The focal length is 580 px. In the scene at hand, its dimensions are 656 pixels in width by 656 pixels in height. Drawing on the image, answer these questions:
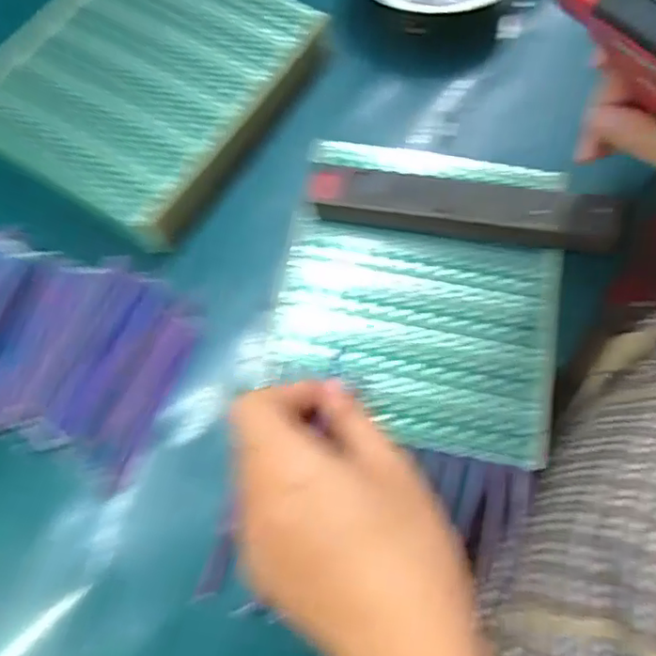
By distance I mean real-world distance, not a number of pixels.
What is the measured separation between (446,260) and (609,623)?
215 millimetres

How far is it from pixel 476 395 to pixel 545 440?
0.044 metres

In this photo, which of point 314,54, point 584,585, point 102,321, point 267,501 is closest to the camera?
point 267,501

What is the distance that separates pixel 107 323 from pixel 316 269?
0.419ft

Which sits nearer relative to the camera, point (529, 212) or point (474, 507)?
point (474, 507)

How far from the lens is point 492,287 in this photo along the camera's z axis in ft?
1.166

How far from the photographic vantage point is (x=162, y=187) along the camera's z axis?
1.159 ft

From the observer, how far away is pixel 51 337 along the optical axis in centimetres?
34.3

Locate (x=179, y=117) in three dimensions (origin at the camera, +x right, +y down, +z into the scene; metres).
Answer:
(-0.094, -0.134, 0.366)

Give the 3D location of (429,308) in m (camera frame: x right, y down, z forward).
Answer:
(0.062, -0.012, 0.353)

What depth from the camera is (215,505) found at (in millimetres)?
334

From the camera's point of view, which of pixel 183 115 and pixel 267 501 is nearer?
pixel 267 501

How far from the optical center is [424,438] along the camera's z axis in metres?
0.327

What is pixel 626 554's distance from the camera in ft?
0.951

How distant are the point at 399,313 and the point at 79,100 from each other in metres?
0.248

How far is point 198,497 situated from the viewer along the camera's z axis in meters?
0.336

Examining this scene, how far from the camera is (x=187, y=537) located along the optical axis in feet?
1.069

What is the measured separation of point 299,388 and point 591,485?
0.187 metres

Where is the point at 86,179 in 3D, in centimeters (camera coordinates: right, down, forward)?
(-14.5, -9.1, 35.3)

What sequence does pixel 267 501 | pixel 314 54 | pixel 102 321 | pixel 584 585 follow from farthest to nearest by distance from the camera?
pixel 314 54, pixel 102 321, pixel 584 585, pixel 267 501

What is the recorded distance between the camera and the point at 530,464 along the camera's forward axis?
0.320 metres

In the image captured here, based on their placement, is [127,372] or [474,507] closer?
[474,507]

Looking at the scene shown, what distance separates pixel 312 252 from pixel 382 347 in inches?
3.05
